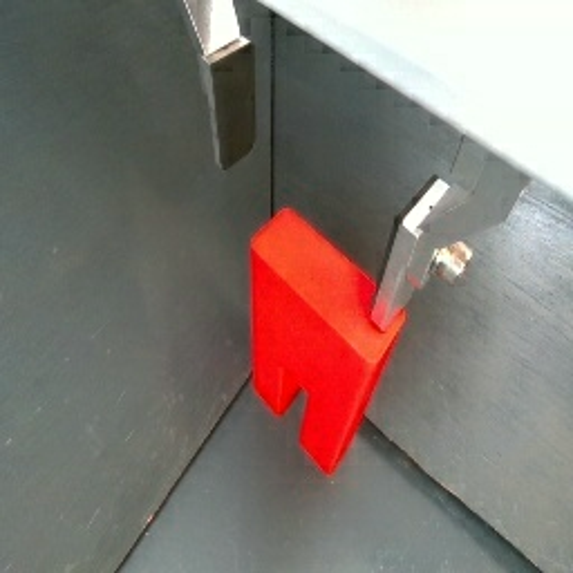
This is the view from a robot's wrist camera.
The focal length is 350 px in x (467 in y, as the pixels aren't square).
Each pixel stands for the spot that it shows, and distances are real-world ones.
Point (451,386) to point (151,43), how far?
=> 21.2 cm
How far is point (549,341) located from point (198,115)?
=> 20.7 cm
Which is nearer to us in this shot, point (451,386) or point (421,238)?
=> point (421,238)
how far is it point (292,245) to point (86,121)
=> 10.8 cm
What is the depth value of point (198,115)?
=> 20.1 cm
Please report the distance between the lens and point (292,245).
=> 14.8 cm
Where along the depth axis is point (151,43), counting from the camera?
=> 18.4 cm
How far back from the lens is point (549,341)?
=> 17.4 cm
